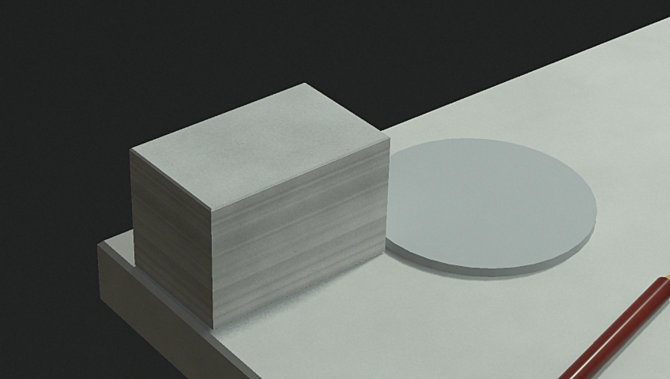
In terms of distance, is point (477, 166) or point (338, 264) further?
point (477, 166)

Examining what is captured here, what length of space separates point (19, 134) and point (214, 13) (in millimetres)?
440

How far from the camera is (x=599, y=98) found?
0.76 metres

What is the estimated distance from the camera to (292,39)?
8.429 ft

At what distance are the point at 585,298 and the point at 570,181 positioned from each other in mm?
74

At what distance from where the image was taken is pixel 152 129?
234.4cm

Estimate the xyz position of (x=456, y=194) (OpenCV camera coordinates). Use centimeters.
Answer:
(4.8, 0.2, 68.6)

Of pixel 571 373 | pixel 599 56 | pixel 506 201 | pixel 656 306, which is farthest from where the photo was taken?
pixel 599 56

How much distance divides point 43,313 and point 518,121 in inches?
52.49

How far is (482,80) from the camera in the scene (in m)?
2.48

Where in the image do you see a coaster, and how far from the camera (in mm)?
(486, 208), 678 mm

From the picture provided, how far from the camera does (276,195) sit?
60.4 cm

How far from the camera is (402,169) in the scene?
701 millimetres

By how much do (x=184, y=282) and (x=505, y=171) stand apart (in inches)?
6.05

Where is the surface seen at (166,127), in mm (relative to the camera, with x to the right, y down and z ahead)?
(-230, -85, 2350)

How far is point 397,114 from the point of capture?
7.851ft

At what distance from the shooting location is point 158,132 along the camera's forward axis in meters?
2.34
